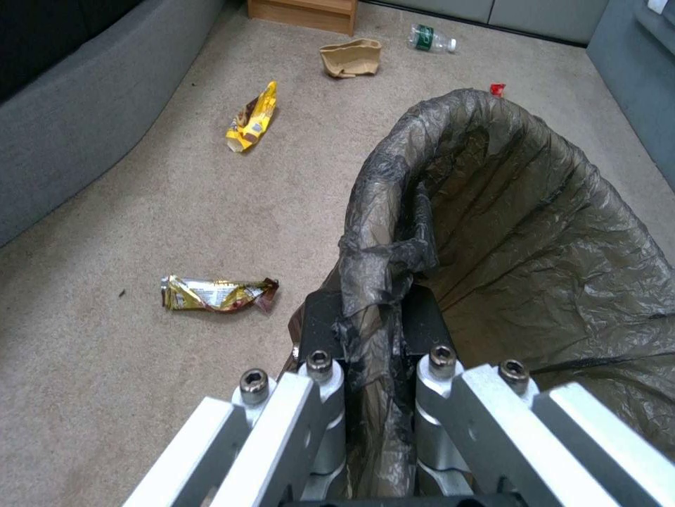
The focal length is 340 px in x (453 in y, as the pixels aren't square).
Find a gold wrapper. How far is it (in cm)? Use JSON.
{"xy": [218, 293], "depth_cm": 56.1}
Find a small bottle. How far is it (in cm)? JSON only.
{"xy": [431, 38], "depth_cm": 118.7}
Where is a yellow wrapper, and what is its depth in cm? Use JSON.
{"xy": [253, 120], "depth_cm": 83.5}
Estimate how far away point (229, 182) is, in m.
0.74
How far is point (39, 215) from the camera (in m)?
0.62
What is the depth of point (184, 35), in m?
0.92
